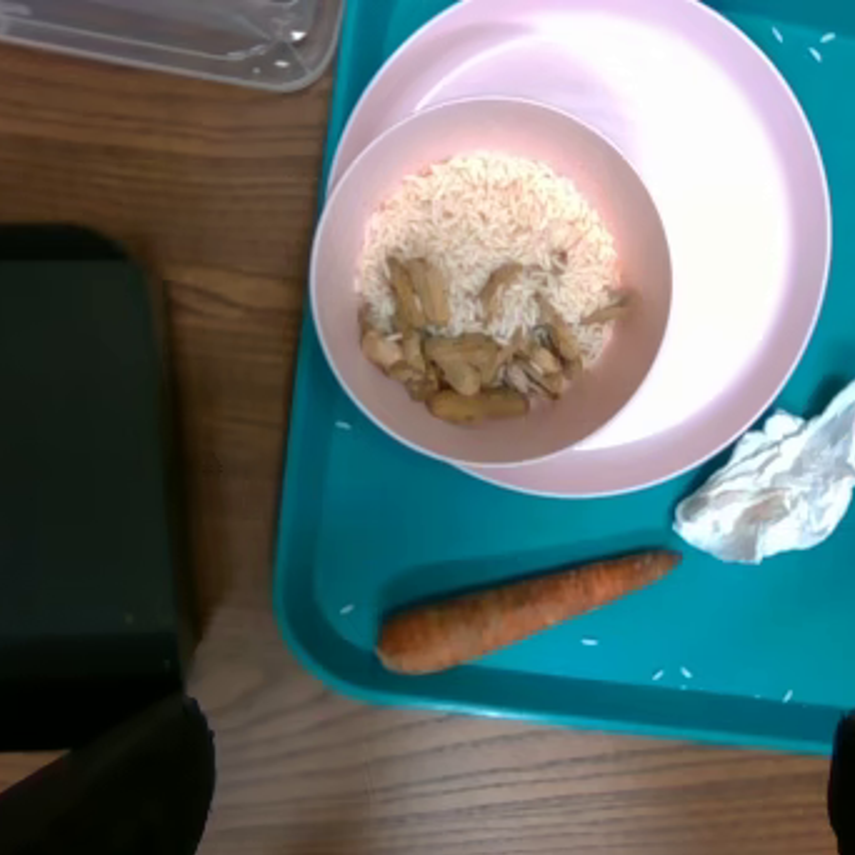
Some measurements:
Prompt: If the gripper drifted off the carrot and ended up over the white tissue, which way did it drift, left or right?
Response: right

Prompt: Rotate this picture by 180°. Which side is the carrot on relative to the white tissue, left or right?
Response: right

